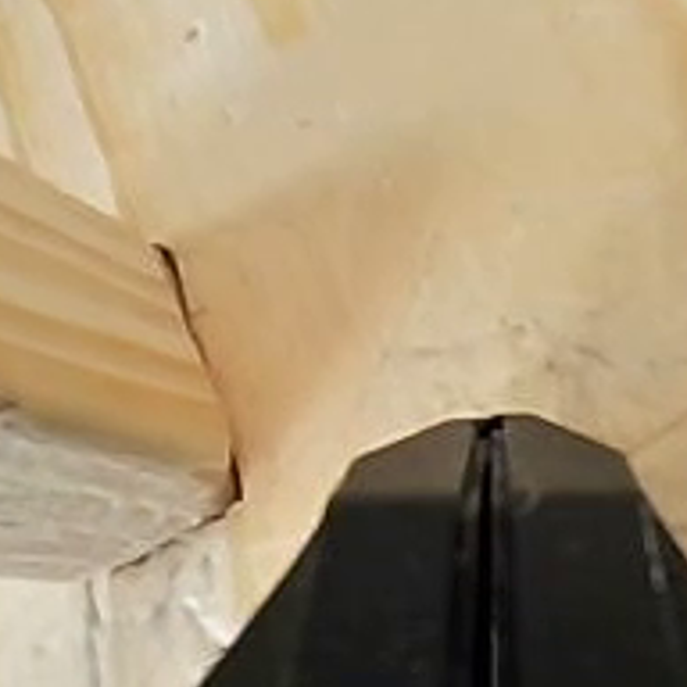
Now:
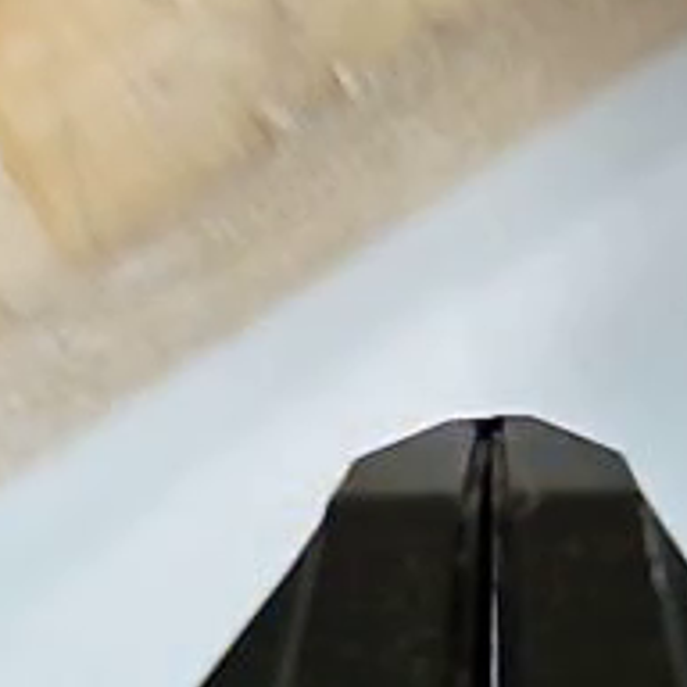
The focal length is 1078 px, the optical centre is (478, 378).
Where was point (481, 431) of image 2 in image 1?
on the gripper
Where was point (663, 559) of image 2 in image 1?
on the gripper
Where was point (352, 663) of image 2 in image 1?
on the gripper
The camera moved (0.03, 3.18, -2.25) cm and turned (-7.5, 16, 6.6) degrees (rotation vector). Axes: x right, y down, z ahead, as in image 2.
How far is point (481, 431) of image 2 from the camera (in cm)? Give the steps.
Same point in image 1: it moves with the camera, so can't triangulate
Depth ≈ 8.8 cm
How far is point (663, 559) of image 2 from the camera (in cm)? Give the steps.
Same point in image 1: it moves with the camera, so can't triangulate
Depth ≈ 7.0 cm
